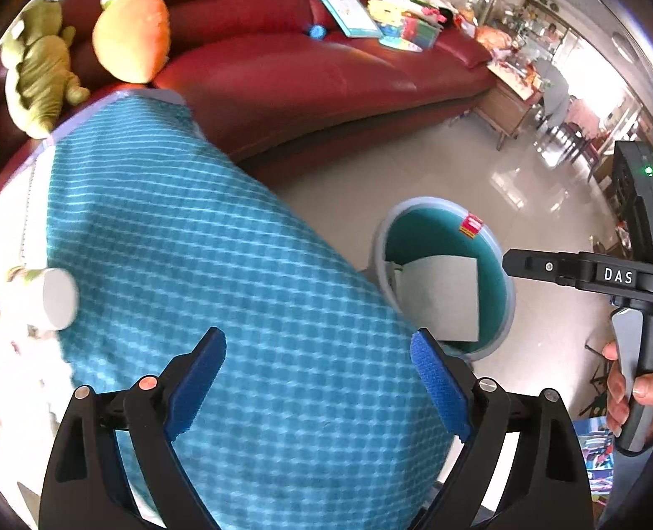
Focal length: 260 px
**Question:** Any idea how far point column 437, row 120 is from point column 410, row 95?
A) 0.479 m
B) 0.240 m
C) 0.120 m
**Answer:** A) 0.479 m

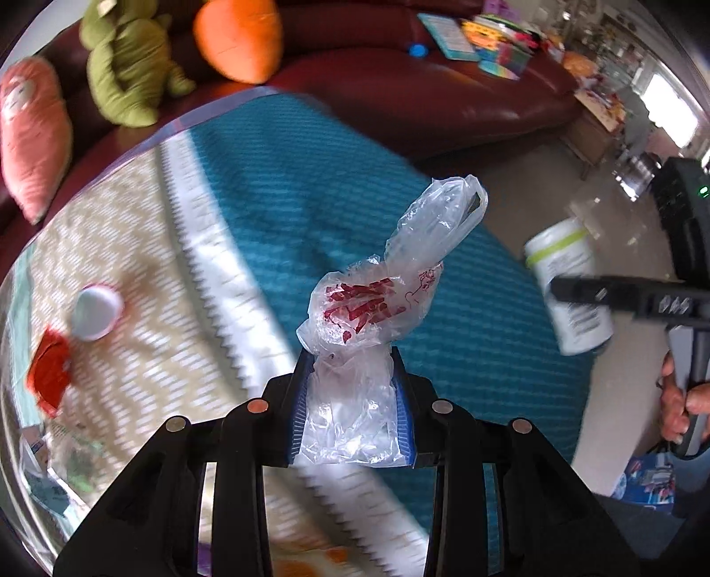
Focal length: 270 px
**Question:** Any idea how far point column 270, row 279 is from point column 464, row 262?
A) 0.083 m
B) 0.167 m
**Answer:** B) 0.167 m

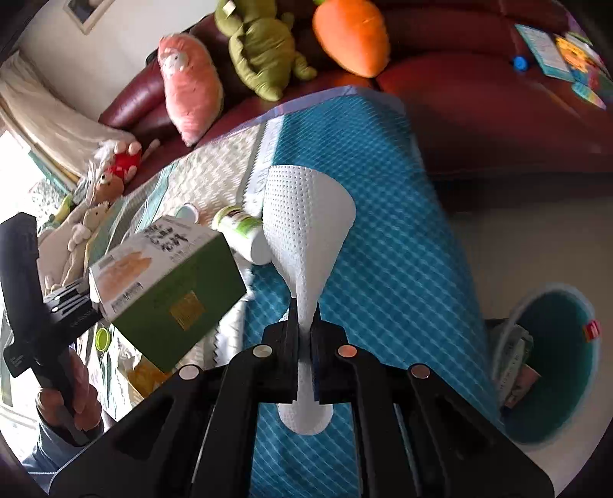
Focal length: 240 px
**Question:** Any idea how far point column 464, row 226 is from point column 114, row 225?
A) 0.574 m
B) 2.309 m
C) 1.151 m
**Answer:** C) 1.151 m

